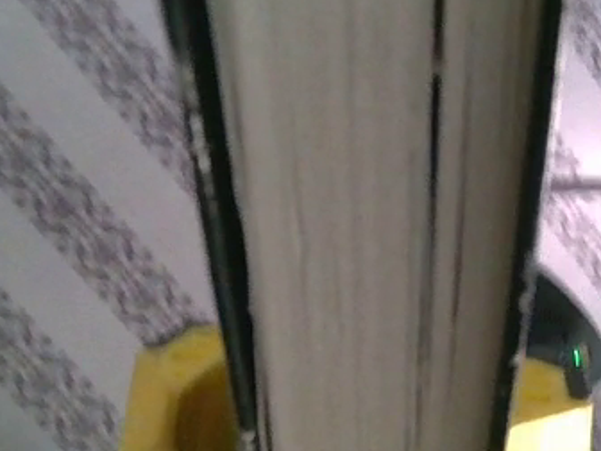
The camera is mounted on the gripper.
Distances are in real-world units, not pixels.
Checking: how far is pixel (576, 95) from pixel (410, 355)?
73.1 centimeters
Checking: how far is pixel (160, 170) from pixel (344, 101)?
68.1 centimeters
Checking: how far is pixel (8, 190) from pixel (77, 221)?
7.1 centimeters
